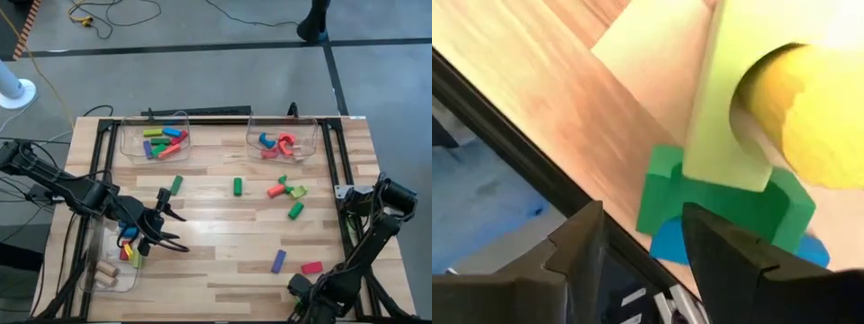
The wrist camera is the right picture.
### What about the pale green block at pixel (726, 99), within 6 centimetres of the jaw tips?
yes

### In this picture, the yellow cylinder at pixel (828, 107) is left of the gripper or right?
right

